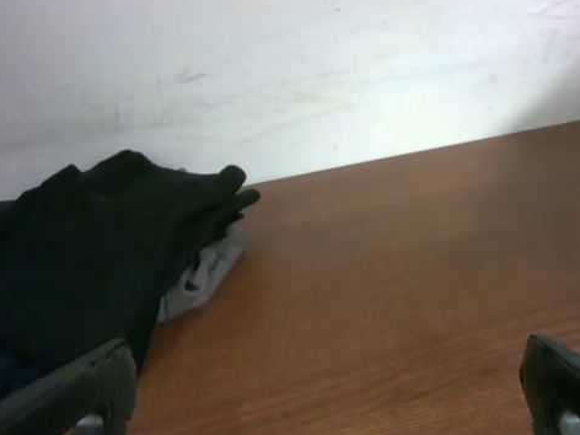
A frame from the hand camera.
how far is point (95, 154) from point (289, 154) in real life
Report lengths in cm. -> Approximately 27.6cm.
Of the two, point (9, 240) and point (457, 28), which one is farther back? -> The more distant is point (457, 28).
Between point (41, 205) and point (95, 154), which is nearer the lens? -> Point (41, 205), it seems.
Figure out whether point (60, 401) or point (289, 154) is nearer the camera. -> Point (60, 401), by the look of it.
